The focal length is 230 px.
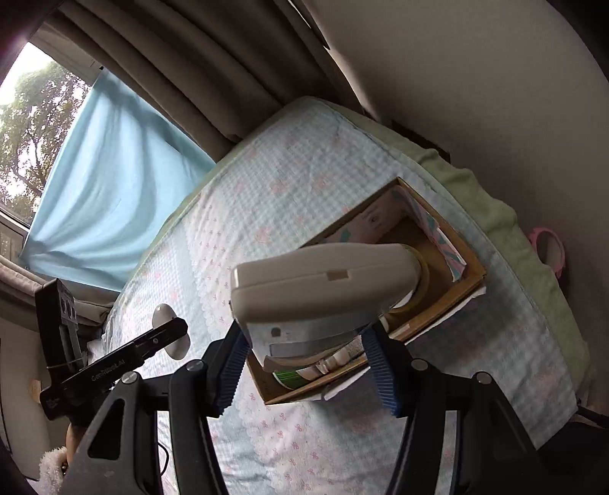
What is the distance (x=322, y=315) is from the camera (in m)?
0.065

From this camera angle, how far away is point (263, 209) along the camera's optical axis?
1.712 ft

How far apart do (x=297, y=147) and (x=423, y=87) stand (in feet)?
1.185

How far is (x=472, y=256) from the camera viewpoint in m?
0.200

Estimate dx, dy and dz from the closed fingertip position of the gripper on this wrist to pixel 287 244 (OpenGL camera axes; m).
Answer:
(-0.034, 0.066, -0.324)

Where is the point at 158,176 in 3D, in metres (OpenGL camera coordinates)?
(-0.655, 0.375, -0.846)

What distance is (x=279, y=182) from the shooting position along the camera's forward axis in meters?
0.524

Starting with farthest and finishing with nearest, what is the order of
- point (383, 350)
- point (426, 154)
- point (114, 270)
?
point (114, 270)
point (426, 154)
point (383, 350)

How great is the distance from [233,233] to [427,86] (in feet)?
1.966

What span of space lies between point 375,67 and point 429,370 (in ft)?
2.367

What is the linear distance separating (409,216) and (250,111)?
0.670 meters

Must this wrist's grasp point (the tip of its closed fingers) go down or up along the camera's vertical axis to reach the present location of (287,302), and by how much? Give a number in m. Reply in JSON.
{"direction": "up", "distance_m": 0.025}

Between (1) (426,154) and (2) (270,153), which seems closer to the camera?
(1) (426,154)

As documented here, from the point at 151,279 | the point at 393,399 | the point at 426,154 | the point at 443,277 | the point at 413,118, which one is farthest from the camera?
the point at 151,279

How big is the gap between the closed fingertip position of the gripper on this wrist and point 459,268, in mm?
220

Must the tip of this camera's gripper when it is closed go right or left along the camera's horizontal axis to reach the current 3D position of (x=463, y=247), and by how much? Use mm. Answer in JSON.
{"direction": "right", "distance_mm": 170}

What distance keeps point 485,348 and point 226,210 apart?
2.102 feet

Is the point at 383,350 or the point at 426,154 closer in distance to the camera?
the point at 383,350

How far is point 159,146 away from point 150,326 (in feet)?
2.358

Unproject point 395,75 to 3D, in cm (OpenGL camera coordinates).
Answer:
(23.8, 48.2, -43.3)

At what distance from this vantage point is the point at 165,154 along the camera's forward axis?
79.4 centimetres

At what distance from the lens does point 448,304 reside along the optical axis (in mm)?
201

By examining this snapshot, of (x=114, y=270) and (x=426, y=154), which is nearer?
(x=426, y=154)

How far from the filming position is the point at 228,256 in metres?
0.534

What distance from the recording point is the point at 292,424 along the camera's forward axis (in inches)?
12.90

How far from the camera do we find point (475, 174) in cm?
45.8

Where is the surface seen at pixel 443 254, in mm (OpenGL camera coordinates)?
(192, 8, -283)
